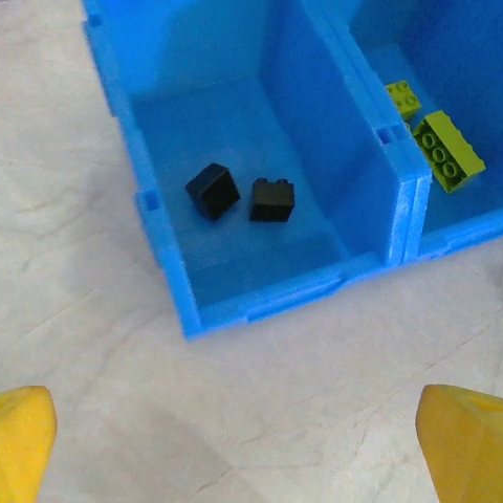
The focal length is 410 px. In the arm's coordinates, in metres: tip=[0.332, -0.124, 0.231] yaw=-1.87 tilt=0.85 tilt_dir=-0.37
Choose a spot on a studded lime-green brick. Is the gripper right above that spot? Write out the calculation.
Studded lime-green brick: pixel (453, 159)
Where the gripper would land: (209, 419)
Error right in the picture ≈ 0.201 m
Error up in the picture ≈ 0.201 m
Picture right, in the arm's axes = (cos(yaw), sin(yaw)) = (cos(-1.87), sin(-1.87)) = (-0.295, -0.956)
Picture up, in the arm's axes = (-sin(yaw), cos(yaw)) = (0.956, -0.295)
Move = error right × picture right + error up × picture up = 0.201 × (-0.295, -0.956) + 0.201 × (0.956, -0.295) = (0.133, -0.251) m
New position = tip + move = (0.332, -0.124) + (0.133, -0.251) = (0.465, -0.375) m
Distance to move = √(0.133² + (-0.251)²) = 0.284 m
Lined up (within 0.02 m)? 0.284 ≥ 0.02, so no
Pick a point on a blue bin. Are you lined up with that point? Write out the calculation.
Blue bin: pixel (262, 88)
Where the gripper would land: (209, 419)
Error right in the picture ≈ 0.044 m
Error up in the picture ≈ 0.287 m
Picture right, in the arm's axes = (cos(yaw), sin(yaw)) = (cos(-1.87), sin(-1.87)) = (-0.295, -0.956)
Picture up, in the arm's axes = (-sin(yaw), cos(yaw)) = (0.956, -0.295)
Move = error right × picture right + error up × picture up = 0.044 × (-0.295, -0.956) + 0.287 × (0.956, -0.295) = (0.261, -0.127) m
New position = tip + move = (0.332, -0.124) + (0.261, -0.127) = (0.593, -0.251) m
Distance to move = √(0.261² + (-0.127)²) = 0.290 m
Lined up (within 0.02 m)? 0.290 ≥ 0.02, so no
